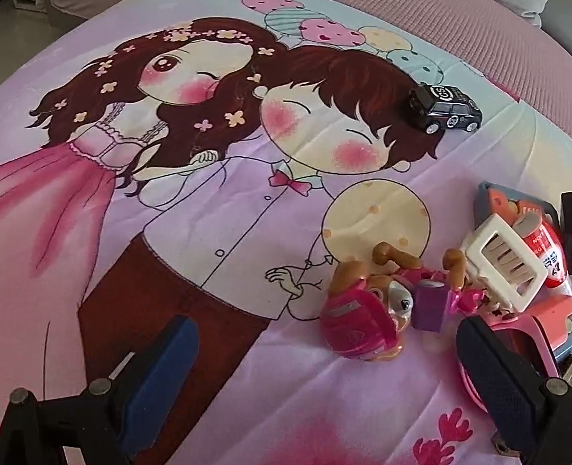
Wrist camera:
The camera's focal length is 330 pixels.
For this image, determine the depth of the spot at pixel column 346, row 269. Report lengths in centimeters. 13.9 cm
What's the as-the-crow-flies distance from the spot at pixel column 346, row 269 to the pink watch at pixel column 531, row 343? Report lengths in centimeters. 10.6 cm
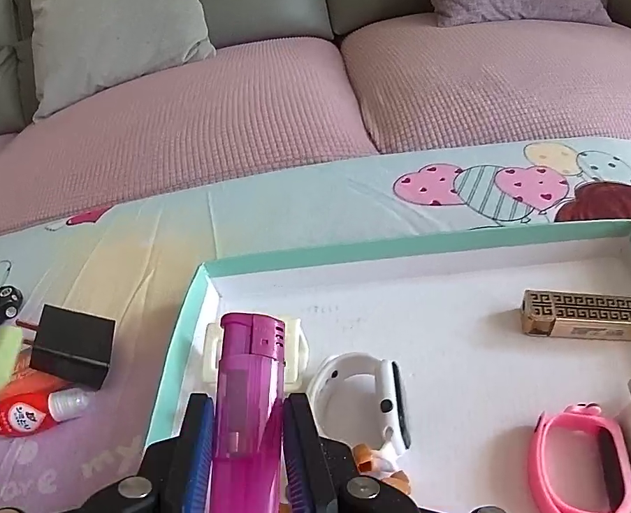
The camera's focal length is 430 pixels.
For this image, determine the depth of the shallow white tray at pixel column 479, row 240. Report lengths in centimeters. 24.5 cm
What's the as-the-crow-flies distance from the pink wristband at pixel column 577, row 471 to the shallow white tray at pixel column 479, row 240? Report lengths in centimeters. 14.1 cm
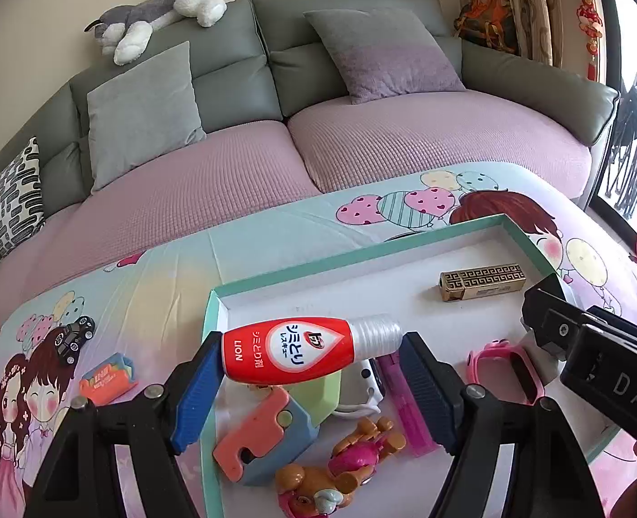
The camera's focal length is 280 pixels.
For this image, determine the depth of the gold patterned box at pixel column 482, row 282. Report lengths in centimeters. 19.9 cm
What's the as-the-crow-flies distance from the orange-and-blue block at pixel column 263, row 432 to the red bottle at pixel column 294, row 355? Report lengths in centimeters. 8.2 cm
